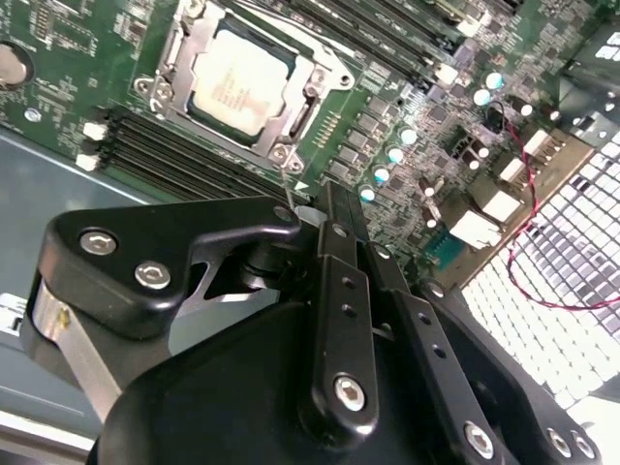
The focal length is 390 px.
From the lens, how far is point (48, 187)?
0.684 ft

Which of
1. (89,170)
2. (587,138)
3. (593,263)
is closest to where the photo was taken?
(593,263)

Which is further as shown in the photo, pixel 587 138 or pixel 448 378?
pixel 587 138

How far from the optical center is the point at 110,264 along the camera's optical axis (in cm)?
7.0

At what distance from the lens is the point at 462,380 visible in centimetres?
7.7

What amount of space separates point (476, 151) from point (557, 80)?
0.053 meters

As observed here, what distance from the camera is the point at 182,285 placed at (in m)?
0.074

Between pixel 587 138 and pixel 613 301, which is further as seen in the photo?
pixel 587 138

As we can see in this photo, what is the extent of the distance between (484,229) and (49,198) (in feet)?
0.775

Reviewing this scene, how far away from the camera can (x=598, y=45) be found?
0.181 m

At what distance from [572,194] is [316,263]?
0.152m

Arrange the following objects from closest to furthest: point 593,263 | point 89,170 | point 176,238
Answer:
point 176,238, point 593,263, point 89,170

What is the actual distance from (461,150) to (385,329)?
0.489 feet

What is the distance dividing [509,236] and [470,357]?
131 millimetres

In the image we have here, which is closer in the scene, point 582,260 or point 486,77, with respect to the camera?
point 582,260

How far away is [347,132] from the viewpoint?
216 millimetres

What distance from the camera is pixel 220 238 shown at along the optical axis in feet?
0.304

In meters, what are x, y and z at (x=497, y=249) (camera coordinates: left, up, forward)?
(-0.104, -0.010, 0.211)

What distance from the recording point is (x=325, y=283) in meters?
0.088

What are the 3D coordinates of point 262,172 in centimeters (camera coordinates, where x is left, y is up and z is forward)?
(2.8, 3.5, 23.2)

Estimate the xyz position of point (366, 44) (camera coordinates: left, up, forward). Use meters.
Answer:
(-0.029, 0.093, 0.191)

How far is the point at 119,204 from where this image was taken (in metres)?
0.227

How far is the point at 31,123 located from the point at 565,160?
295 millimetres
